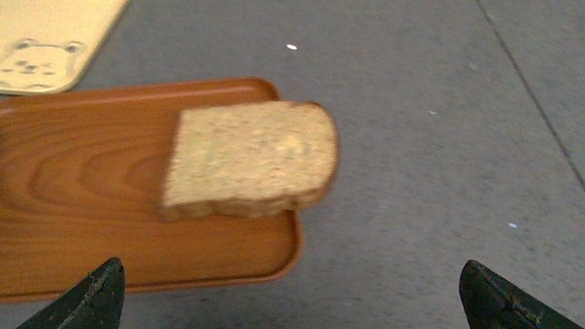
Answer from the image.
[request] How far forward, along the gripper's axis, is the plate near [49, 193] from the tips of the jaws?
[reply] 22.1 cm
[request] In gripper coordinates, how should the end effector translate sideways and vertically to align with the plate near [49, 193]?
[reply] left by 19.1 cm; down by 11.6 cm
